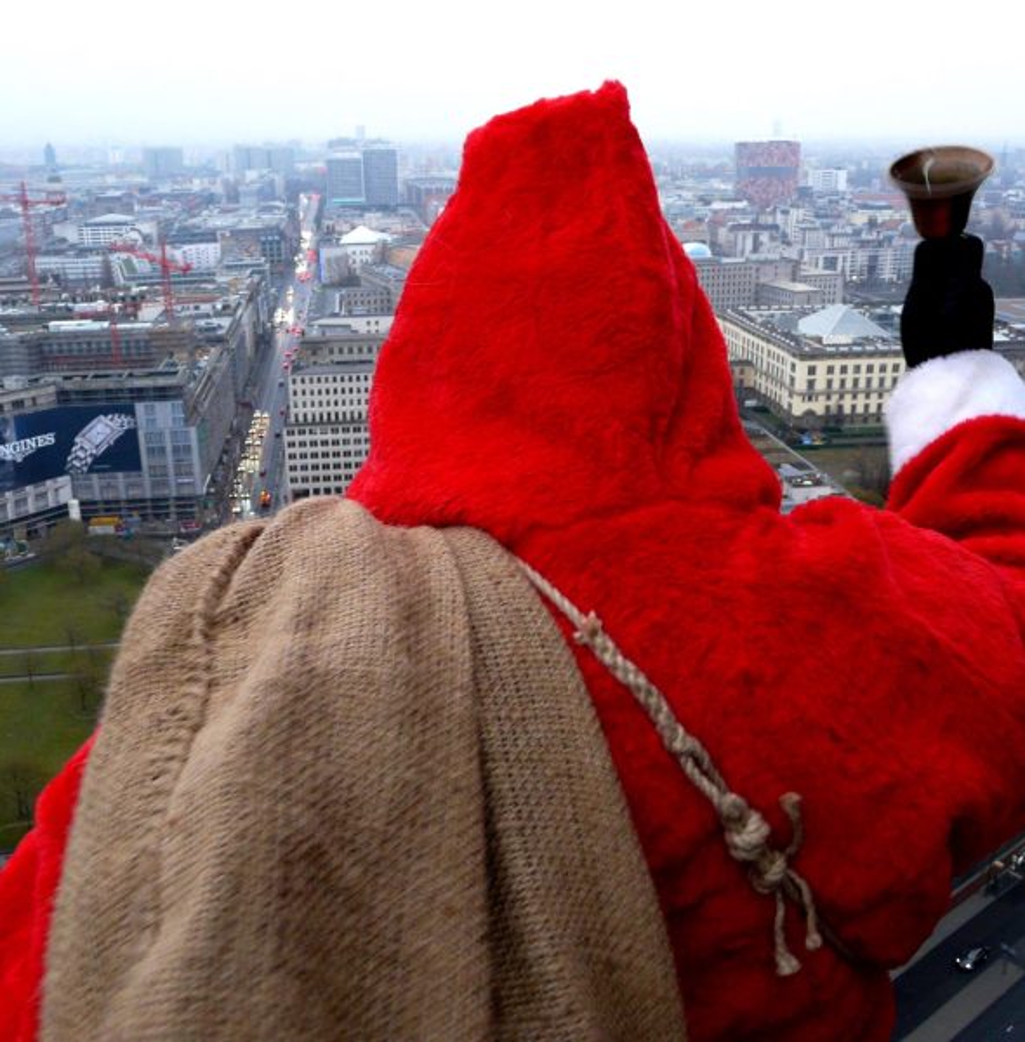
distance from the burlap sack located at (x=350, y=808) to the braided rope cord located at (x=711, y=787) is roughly 1.0 ft
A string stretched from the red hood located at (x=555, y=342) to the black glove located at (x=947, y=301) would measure 1.6 ft.
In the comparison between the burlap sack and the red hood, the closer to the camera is the burlap sack.
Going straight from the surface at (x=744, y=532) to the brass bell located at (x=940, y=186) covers 1.6 ft.
